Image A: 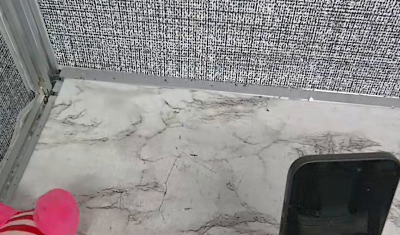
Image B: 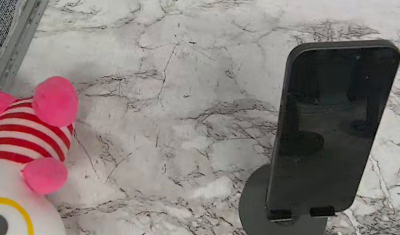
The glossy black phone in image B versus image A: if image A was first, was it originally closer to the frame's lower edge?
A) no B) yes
B

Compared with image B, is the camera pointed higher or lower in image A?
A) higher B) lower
A

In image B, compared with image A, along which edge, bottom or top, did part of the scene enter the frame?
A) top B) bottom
B

